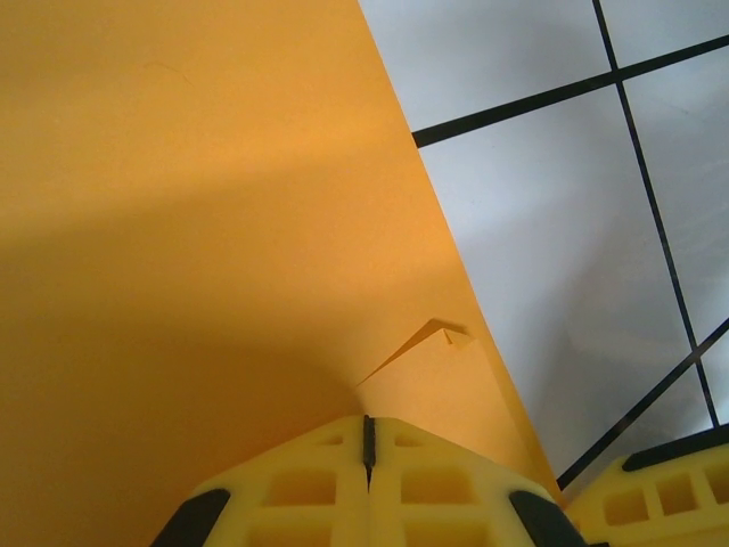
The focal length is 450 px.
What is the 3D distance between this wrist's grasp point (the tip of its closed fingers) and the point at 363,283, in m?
0.033

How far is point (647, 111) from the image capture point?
15.2 cm

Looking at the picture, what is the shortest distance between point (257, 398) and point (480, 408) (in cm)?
5.6

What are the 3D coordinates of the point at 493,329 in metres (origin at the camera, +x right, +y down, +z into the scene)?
(0.034, 0.014, 0.115)

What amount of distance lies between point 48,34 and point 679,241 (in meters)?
0.185

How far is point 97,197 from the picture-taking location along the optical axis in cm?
7.6

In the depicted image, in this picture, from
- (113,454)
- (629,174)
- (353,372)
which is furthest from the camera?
(629,174)

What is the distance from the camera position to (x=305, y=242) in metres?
0.092

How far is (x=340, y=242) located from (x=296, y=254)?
10 mm

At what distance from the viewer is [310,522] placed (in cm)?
5.8

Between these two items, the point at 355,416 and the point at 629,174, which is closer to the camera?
the point at 355,416

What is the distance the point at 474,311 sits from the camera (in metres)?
0.112

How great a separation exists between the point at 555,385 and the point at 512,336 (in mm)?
21

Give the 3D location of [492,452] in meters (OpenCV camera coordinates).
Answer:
(0.033, 0.044, 0.113)

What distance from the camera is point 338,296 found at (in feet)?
0.311

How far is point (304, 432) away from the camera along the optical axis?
0.089 meters

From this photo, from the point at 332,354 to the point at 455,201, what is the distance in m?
0.049

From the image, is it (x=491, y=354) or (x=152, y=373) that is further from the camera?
(x=491, y=354)

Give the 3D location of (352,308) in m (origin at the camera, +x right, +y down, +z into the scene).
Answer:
(-0.002, 0.007, 0.096)

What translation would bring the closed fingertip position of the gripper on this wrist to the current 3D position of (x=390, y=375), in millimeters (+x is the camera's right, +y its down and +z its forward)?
(5, -12, 6)

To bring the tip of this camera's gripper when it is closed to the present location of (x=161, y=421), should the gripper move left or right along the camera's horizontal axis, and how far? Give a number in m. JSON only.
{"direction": "left", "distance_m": 0.036}

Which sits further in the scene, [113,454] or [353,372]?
[353,372]

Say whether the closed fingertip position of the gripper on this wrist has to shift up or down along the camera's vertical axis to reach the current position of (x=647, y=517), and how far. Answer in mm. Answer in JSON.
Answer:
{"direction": "down", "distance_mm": 22}

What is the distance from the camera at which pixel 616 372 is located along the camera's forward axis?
138mm

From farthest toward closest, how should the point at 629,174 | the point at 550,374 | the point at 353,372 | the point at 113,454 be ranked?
the point at 629,174 > the point at 550,374 > the point at 353,372 > the point at 113,454

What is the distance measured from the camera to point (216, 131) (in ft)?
0.280
